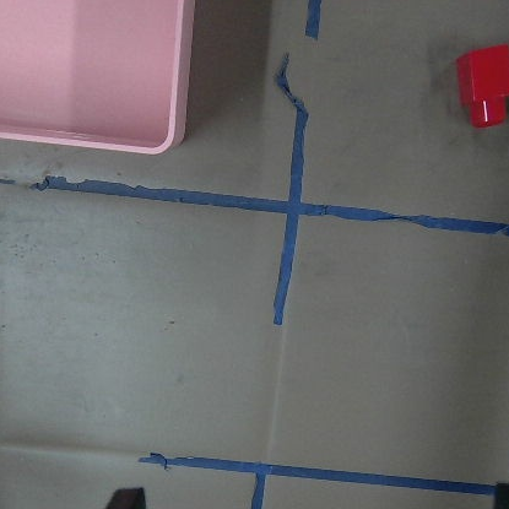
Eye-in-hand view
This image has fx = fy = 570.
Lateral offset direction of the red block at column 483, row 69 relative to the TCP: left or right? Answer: Right, judging by the image.
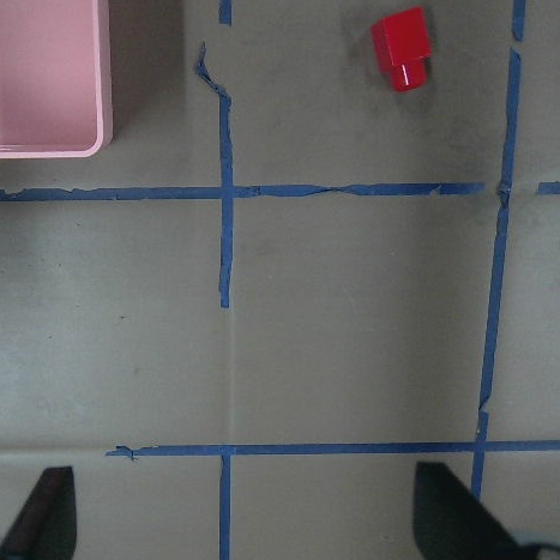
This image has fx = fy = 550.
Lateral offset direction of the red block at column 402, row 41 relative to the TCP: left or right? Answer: Right, judging by the image.
